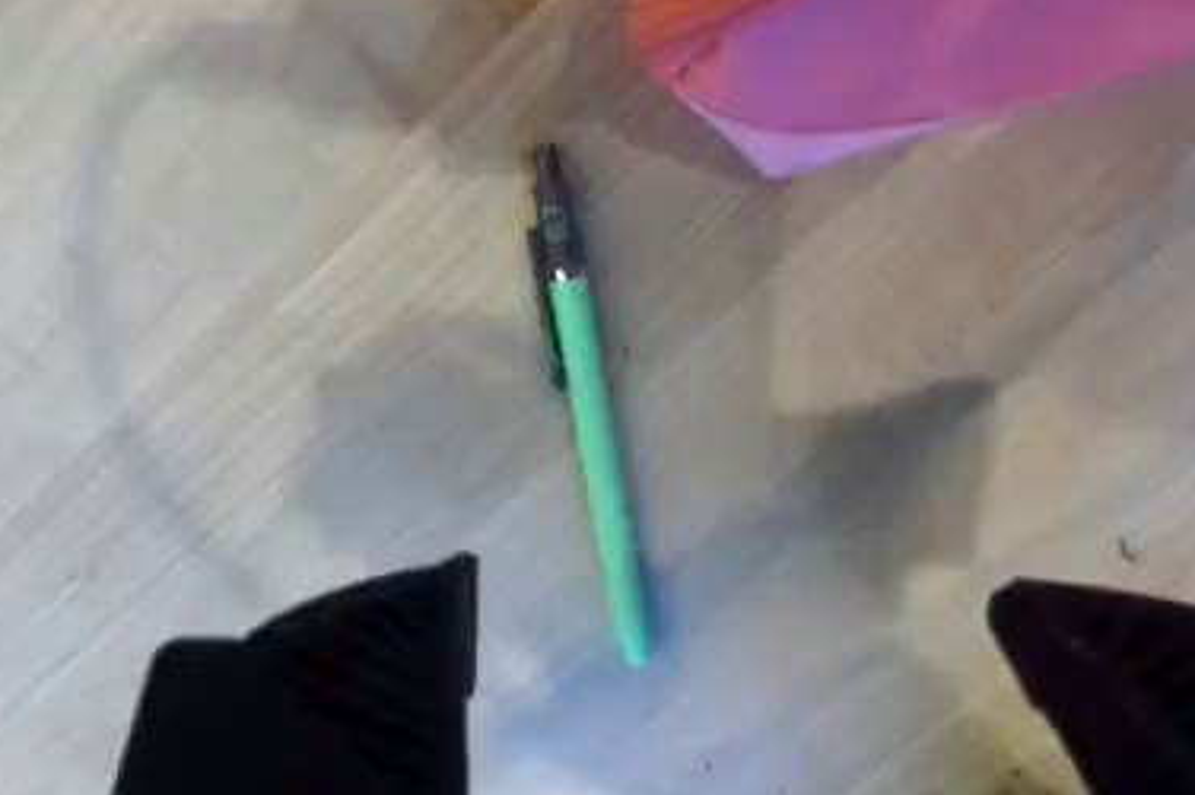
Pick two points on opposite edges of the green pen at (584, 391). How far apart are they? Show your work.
True size ≈ 14.5 cm
Endpoints: (538, 149), (637, 667)
Apparent size = sqrt((637 - 538)^2 + (667 - 149)^2) = 527 px
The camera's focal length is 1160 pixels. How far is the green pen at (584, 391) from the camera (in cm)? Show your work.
Depth = focal length * true size / apparent size = 1160 * 14.5 / 527 = 31.9 cm
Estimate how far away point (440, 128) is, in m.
0.30
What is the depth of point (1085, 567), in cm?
33.2
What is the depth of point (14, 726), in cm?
35.0
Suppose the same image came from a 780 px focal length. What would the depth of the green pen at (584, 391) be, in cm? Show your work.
Depth = focal length * true size / apparent size = 780 * 14.5 / 527 = 21.5 cm
